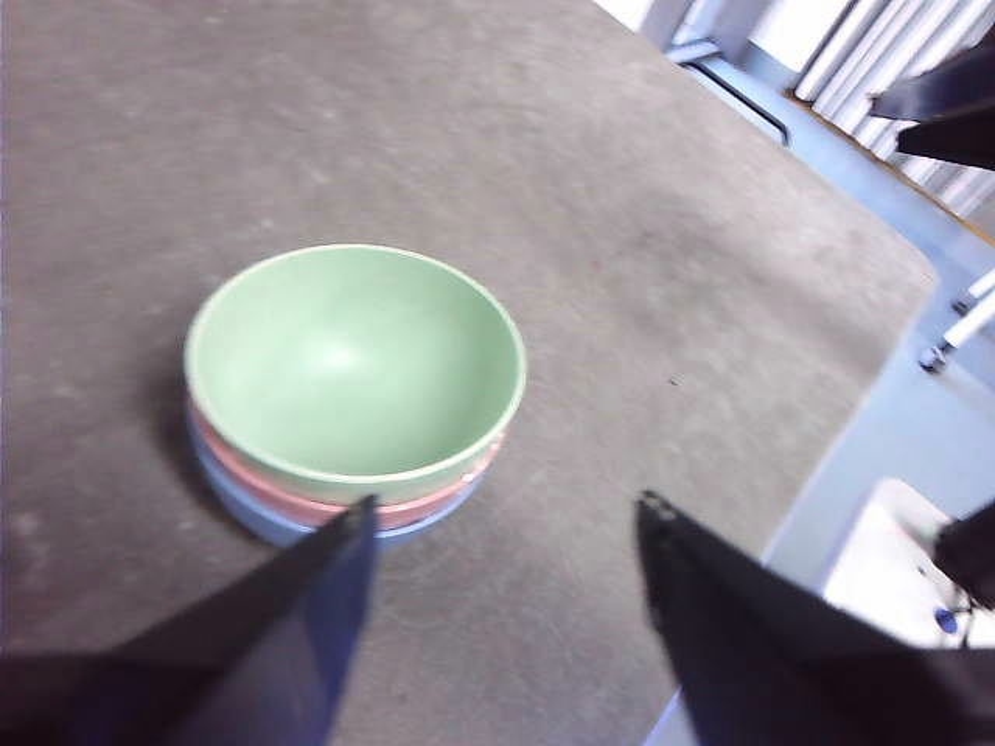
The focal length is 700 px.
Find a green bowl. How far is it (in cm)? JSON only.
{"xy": [358, 369], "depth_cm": 42.1}
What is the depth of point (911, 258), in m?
0.843
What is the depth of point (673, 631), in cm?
11.3
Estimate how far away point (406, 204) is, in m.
0.590
